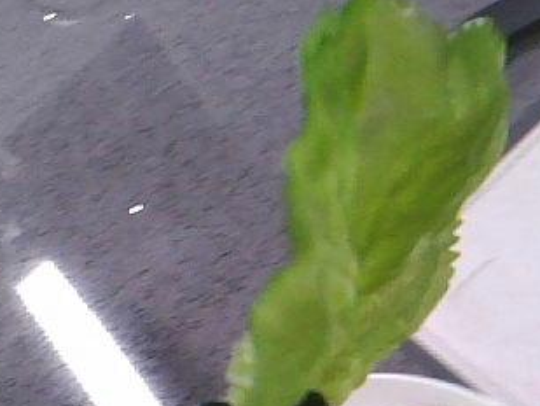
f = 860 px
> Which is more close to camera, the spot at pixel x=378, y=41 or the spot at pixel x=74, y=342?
The spot at pixel x=378, y=41
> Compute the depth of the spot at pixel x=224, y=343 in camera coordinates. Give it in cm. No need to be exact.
~38 cm
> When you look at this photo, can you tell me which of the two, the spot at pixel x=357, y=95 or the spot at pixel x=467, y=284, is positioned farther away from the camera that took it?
The spot at pixel x=467, y=284
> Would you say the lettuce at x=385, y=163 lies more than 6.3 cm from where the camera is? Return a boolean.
True
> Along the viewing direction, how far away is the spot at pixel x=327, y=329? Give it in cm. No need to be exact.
~11 cm
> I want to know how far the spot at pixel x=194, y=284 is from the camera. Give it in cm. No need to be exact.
~41 cm
